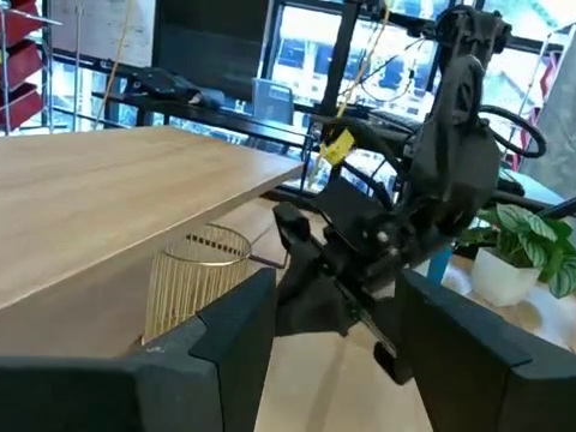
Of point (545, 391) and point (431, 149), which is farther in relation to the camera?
point (431, 149)

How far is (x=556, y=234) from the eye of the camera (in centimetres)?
50.3

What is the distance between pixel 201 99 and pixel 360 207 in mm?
3138

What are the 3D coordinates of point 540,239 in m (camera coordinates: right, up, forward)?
(0.340, -0.032, 0.507)

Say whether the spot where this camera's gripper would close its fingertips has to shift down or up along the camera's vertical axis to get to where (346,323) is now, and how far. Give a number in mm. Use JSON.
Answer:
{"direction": "down", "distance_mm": 67}

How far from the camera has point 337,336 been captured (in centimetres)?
37.8

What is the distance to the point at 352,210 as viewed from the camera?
0.954 feet

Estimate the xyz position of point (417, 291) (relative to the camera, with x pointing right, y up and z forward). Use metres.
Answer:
(0.030, -0.017, 0.088)

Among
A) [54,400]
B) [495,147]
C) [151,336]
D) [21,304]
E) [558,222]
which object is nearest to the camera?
[54,400]

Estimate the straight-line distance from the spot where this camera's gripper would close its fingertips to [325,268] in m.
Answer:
0.20

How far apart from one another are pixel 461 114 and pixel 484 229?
37.3cm

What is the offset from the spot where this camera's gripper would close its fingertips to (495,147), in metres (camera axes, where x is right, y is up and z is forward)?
(0.134, 0.069, 0.162)

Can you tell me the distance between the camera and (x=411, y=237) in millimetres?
294

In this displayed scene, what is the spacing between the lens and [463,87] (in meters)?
0.28

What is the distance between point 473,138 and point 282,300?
186 mm

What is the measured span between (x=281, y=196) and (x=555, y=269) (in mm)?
458

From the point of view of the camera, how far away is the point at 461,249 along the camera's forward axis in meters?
0.66

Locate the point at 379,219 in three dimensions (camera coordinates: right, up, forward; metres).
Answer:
(0.067, -0.002, 0.282)

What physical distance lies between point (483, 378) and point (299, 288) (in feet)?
0.80

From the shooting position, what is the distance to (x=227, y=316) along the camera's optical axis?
7.4cm

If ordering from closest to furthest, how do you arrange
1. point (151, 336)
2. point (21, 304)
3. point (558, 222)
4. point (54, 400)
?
point (54, 400)
point (21, 304)
point (151, 336)
point (558, 222)

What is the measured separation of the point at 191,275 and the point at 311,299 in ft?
0.32

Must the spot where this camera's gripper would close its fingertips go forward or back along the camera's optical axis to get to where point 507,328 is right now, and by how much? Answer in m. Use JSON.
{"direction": "back", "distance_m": 0.039}

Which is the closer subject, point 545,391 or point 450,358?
point 545,391

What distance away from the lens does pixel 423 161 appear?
0.924ft

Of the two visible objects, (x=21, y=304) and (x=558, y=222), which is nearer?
(x=21, y=304)

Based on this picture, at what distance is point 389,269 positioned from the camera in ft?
0.94
